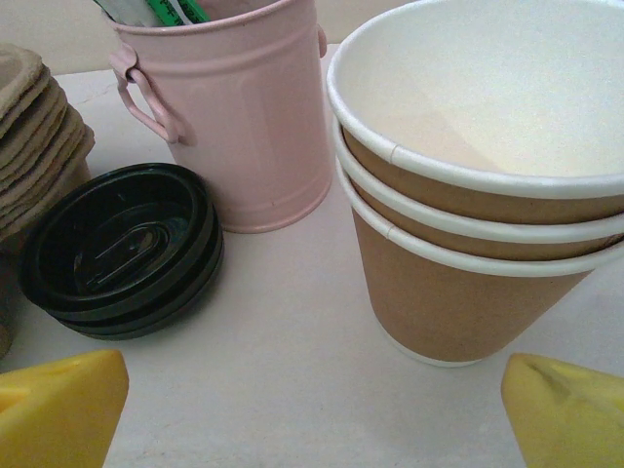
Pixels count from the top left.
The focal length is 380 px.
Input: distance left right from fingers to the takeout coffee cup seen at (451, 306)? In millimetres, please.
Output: Looks like 39mm right.
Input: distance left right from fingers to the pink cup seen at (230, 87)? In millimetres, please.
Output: Looks like 35mm left.
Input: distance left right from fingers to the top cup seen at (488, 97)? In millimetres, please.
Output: Looks like 60mm right.
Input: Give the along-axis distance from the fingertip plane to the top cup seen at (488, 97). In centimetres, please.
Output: About 7.1cm along the axis.
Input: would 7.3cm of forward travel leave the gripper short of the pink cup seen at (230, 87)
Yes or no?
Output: yes
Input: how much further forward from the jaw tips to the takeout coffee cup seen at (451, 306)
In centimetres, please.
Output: The takeout coffee cup seen at (451, 306): 1.9cm.
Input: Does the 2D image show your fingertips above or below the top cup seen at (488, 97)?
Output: The fingertips appear below the top cup seen at (488, 97) in the 2D image.
